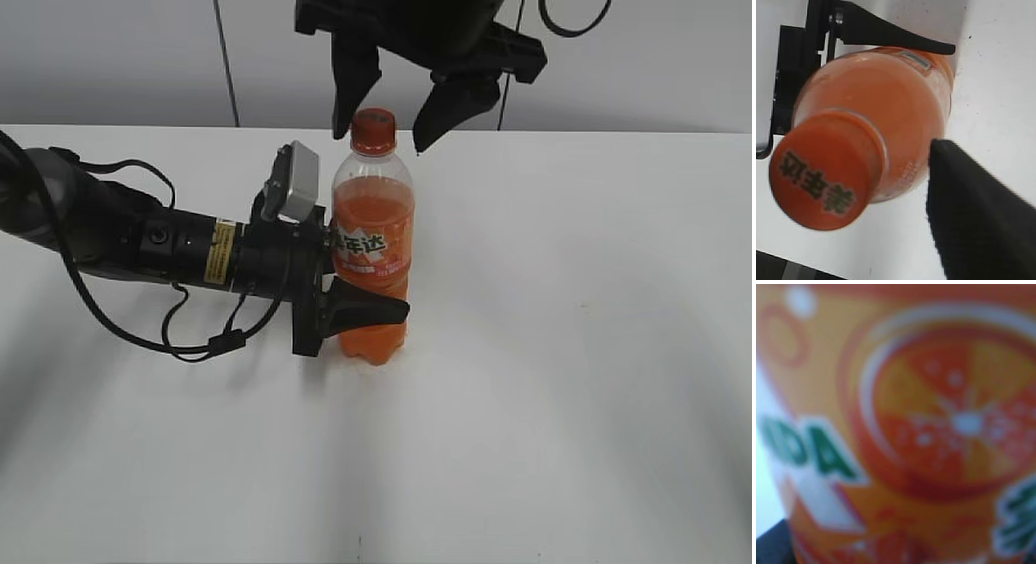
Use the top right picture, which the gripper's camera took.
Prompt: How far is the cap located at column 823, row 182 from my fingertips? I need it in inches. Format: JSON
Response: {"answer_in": 0.6}

